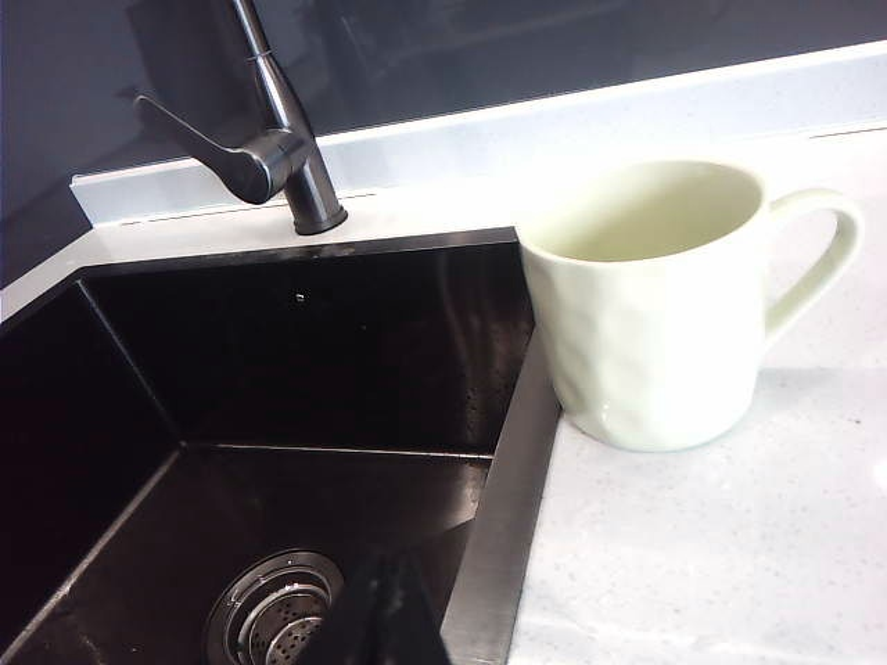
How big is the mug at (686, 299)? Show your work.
Real span ~ 12.1 cm
Edges: (539, 333), (847, 263)
Span in pixels = sqrt((847 - 539)**2 + (333 - 263)**2) = 316 px
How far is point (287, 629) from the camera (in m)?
0.476
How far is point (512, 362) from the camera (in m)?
0.484
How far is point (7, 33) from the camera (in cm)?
62.5
